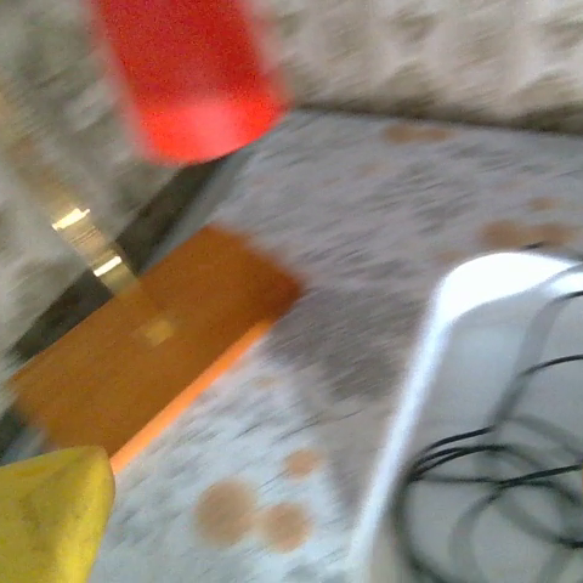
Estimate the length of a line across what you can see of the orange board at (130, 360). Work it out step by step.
True size ≈ 20.7 cm
Edge pixels: (44, 430), (265, 254)
Apparent size = √((265 − 44)² + (430 − 254)²) = 283 px
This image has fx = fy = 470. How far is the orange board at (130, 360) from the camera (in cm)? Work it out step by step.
Distance = focal length × true size / apparent size = 470 × 20.7 / 283 = 34.4 cm
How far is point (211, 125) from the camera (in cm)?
22.6
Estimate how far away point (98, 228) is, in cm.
45.0
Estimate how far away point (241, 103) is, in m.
0.227
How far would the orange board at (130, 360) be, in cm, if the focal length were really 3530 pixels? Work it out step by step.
Distance = focal length × true size / apparent size = 3530 × 20.7 / 283 = 258.2 cm
